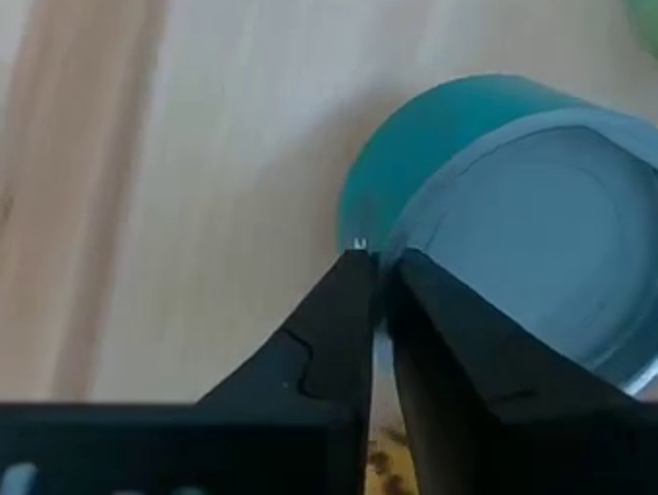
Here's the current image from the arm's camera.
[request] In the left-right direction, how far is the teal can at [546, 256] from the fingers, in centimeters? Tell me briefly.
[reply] 3.8 centimetres to the right, approximately.
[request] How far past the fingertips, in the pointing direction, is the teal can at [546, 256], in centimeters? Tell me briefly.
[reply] The teal can at [546, 256]: 2.8 centimetres.
